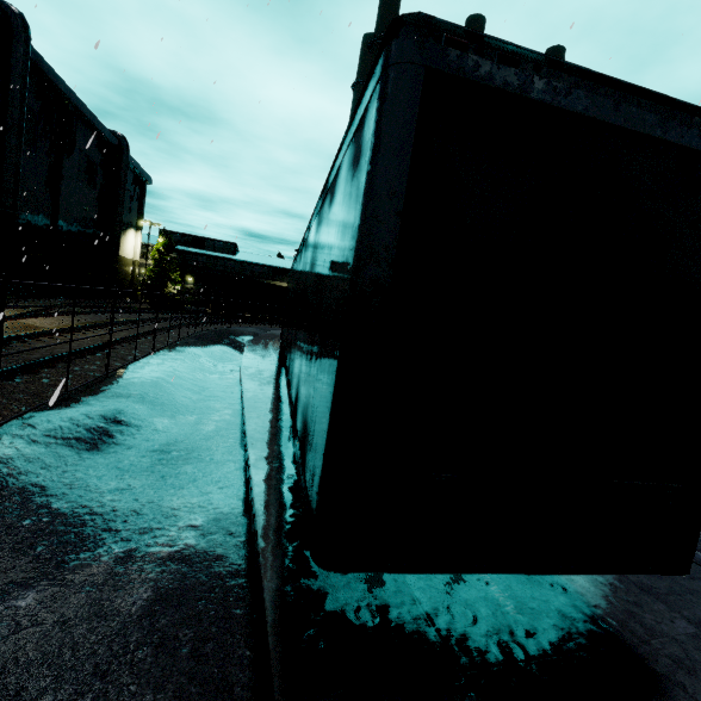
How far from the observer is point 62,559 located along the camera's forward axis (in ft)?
12.2

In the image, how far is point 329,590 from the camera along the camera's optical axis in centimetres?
318

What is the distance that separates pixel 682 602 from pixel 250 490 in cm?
467

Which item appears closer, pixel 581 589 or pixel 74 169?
pixel 581 589

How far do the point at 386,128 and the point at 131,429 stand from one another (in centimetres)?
703

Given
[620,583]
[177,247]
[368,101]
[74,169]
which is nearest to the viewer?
[368,101]

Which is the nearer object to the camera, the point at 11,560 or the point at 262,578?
the point at 262,578

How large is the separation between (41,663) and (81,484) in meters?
2.75

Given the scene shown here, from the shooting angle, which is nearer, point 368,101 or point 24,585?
point 368,101

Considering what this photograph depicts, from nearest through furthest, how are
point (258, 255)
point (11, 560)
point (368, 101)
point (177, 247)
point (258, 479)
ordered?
1. point (368, 101)
2. point (11, 560)
3. point (258, 479)
4. point (177, 247)
5. point (258, 255)

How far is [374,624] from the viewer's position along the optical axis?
2.91m

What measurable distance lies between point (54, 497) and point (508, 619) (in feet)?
16.9

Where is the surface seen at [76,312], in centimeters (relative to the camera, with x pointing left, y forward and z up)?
(1447, 2024, 201)

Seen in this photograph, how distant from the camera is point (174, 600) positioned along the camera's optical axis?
3.43 metres

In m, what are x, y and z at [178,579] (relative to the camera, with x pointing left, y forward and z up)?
(1.65, 3.68, -2.19)

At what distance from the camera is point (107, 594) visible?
3.39 meters

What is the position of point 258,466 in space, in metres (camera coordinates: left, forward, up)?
(1.28, 5.32, -1.61)

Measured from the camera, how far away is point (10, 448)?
206 inches

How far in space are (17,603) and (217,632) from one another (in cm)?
165

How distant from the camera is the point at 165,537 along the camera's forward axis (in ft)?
14.0

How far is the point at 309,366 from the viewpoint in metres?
3.56

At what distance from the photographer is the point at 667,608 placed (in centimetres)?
360

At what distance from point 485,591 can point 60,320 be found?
67.3 ft
